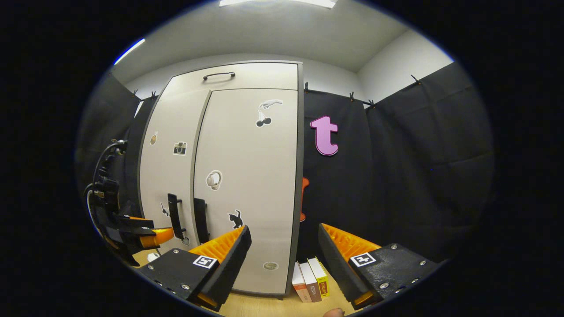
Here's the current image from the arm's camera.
distance from camera to the cabinet at 251,176? Approximately 303mm
Hey, which is nearer the camera, the spot at pixel 280,111 or the spot at pixel 309,183? The spot at pixel 280,111
depth from camera for the spot at pixel 346,220 Approximately 724mm
Tell me the distance from the viewpoint to the spot at pixel 320,201. Approximately 732mm
Which is nearer to us in this shot, the spot at pixel 210,208 or the spot at pixel 332,141? The spot at pixel 210,208
If I'm looking through this camera, how far away is the spot at pixel 207,136? Approximately 307mm
